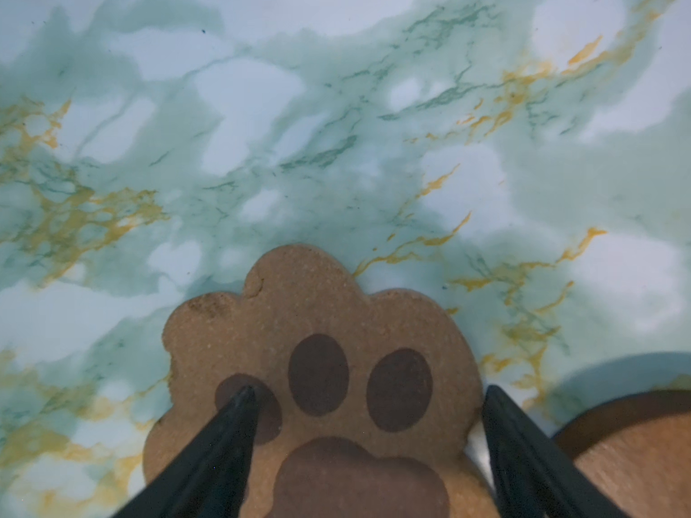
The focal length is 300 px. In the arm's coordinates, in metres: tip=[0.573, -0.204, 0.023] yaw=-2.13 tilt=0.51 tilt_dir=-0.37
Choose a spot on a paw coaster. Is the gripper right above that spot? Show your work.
Paw coaster: at (314, 352)
Going straight down, the gripper lands at: (364, 400)
Error right in the image: about -0.017 m
Error up in the image: about 0.013 m
Image right, in the arm's axes = (cos(yaw), sin(yaw)) = (cos(-2.13), sin(-2.13)) = (-0.531, -0.848)
Image up, in the arm's axes = (-sin(yaw), cos(yaw)) = (0.848, -0.531)
Move = error right * image right + error up * image up = -0.017 * (-0.531, -0.848) + 0.013 * (0.848, -0.531) = (0.020, 0.008) m
Goal = tip + move = (0.573, -0.204) + (0.020, 0.008) = (0.593, -0.196) m
Length of the move = sqrt(0.020^2 + 0.008^2) = 0.022 m
Lined up (within 0.02 m)? 0.022 >= 0.02, so no
